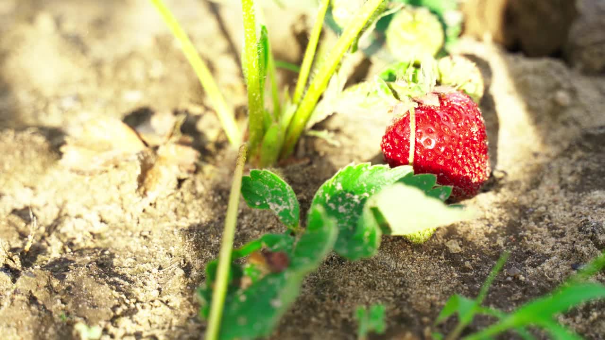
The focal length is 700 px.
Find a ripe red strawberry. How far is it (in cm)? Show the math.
Location: (443, 142)
Edges: (395, 120), (488, 165)
Apparent size = √((488 - 395)² + (165 - 120)²) = 103 px
Real size ≈ 2.8 cm
Depth = focal length · real size / apparent size = 700 · 2.8 / 103 = 19.0 cm
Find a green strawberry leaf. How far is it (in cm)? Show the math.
Location: (274, 286)
Edges: (221, 339), (334, 222)
Apparent size = √((334 - 221)² + (339 - 222)²) = 163 px
Real size ≈ 3.4 cm
Depth = focal length · real size / apparent size = 700 · 3.4 / 163 = 14.6 cm
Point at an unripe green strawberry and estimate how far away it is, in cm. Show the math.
Location: (414, 34)
Edges: (386, 43), (442, 26)
Apparent size = √((442 - 386)² + (43 - 26)²) = 59 px
Real size ≈ 1.9 cm
Depth = focal length · real size / apparent size = 700 · 1.9 / 59 = 22.5 cm
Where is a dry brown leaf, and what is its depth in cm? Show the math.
Location: (133, 148)
Edges: (64, 145), (194, 163)
Apparent size = √((194 - 64)² + (163 - 145)²) = 131 px
Real size ≈ 4.1 cm
Depth = focal length · real size / apparent size = 700 · 4.1 / 131 = 21.9 cm
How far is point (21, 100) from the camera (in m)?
0.253
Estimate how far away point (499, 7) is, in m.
0.277
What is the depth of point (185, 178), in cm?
21.6
